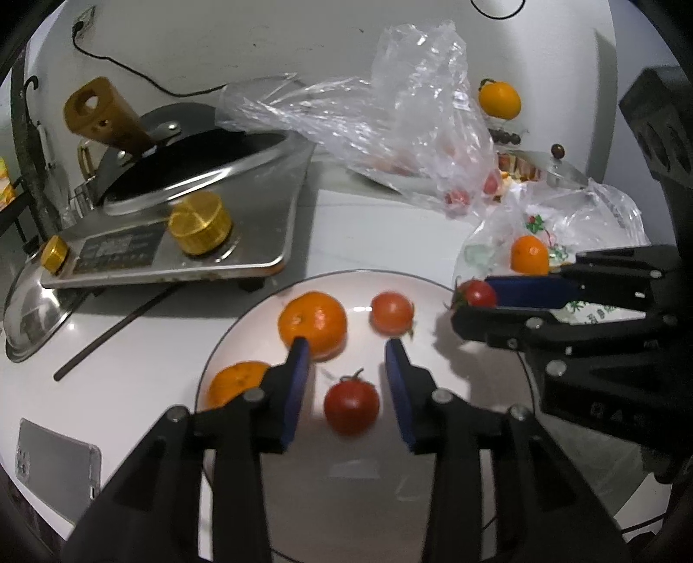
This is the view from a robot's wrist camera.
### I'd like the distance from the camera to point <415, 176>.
Its depth is about 31.5 centimeters.

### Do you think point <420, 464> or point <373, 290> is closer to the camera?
Point <420, 464> is the nearer one.

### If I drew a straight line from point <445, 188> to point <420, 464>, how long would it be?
They're about 30.0 centimeters apart.

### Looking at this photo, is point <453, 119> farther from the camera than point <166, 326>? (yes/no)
Yes.

